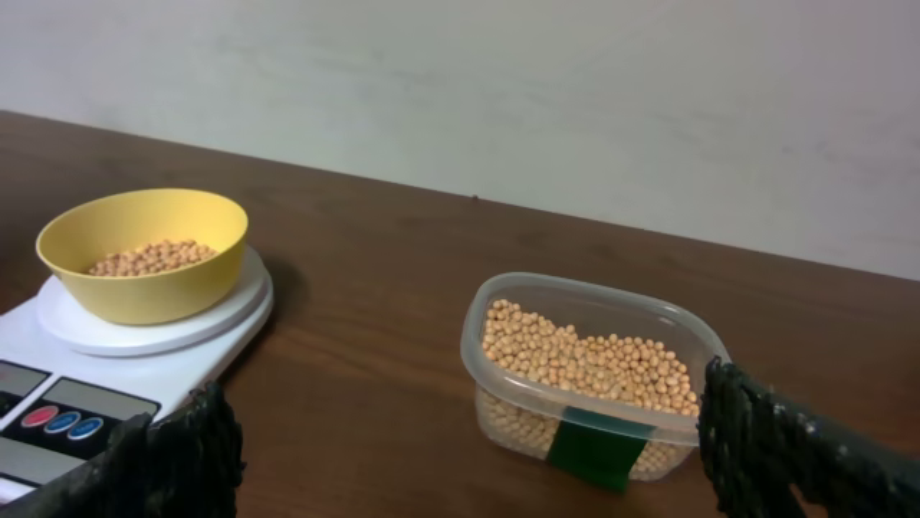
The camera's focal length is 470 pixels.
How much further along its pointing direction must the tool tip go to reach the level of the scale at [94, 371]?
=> 0.149 m in the pointing direction.
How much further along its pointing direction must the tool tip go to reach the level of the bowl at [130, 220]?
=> 0.248 m in the pointing direction.
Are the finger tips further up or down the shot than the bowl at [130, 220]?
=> The finger tips are further down in the shot.
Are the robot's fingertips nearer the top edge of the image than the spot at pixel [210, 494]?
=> Yes.
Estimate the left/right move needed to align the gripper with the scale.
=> Something like 0.217 m to the left.
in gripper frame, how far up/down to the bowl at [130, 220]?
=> It's 0.046 m down in the gripper's frame.
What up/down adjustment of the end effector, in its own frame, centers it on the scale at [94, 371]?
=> It's 0.106 m down in the gripper's frame.
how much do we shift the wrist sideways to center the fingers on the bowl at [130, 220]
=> Approximately 0.241 m to the left.
